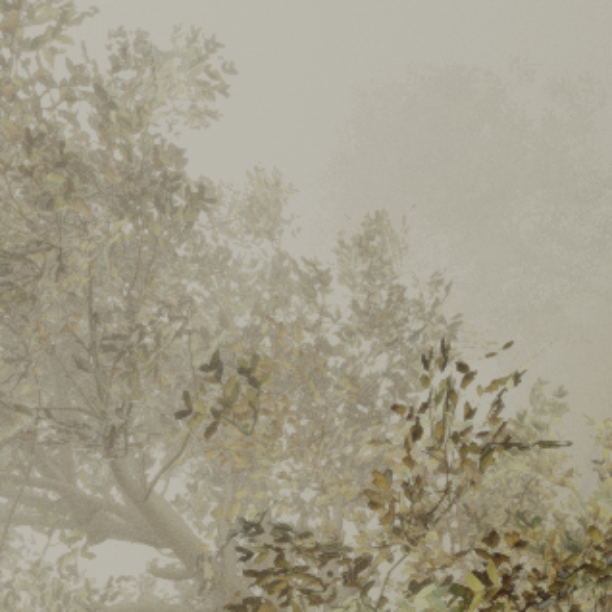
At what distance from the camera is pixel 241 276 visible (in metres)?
10.0

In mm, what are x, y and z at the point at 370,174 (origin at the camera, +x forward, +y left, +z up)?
(33449, -3286, 6748)

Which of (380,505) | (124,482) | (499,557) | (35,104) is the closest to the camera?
(380,505)

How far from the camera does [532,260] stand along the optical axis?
30.9 m

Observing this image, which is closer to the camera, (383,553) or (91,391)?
(383,553)

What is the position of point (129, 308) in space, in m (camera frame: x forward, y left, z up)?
(5.33, 1.55, -0.04)

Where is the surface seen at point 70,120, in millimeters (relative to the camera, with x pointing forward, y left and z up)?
(6730, 2548, 1966)

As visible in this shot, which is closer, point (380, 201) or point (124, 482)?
point (124, 482)

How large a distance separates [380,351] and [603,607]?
14.7 feet

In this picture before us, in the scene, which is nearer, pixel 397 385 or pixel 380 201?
pixel 397 385

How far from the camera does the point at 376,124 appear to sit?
33.9m

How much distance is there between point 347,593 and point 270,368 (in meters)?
4.32

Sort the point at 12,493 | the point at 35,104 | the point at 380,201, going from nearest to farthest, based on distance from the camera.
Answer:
the point at 35,104, the point at 12,493, the point at 380,201

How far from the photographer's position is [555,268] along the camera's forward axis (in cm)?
3103

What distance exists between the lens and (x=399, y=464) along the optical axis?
15.1ft

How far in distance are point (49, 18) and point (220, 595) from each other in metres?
6.62

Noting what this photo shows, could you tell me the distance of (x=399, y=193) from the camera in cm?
3302

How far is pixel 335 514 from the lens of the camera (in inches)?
337

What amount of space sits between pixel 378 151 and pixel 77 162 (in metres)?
29.6

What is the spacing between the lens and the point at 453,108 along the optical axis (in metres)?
31.1

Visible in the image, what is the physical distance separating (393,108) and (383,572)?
28.6 meters

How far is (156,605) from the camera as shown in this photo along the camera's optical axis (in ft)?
23.3

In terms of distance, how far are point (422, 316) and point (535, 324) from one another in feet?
66.9
